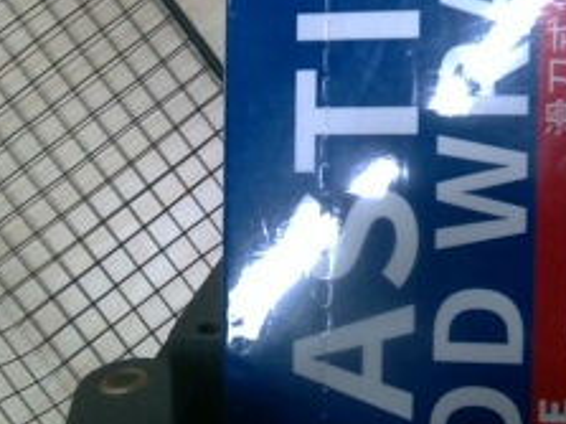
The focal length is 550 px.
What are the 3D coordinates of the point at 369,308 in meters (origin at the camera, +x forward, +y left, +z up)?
(0.068, -0.011, -0.012)

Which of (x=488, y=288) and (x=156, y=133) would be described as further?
(x=156, y=133)

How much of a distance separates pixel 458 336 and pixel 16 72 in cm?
24.2

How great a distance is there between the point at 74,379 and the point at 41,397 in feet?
0.05

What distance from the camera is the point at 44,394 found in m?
0.25

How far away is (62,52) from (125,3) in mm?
34

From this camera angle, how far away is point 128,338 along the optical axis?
0.25 metres

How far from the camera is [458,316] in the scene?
0.214 feet

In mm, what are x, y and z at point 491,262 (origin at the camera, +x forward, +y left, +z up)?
(64, -25, -6)

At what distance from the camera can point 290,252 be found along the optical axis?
0.233ft

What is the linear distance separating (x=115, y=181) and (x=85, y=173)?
13 millimetres

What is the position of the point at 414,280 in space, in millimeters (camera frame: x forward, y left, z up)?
(66, -16, -9)

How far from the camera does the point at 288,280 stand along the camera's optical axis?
0.07 meters

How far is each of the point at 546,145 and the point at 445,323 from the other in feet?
0.08

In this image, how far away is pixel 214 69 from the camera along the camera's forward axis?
0.795 ft

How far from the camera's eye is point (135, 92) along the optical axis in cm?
24.8

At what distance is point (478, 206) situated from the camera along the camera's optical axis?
0.07 meters

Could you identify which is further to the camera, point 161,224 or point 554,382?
point 161,224

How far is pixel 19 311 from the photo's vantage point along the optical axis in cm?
25.1

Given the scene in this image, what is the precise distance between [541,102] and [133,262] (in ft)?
0.69

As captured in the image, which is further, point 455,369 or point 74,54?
point 74,54
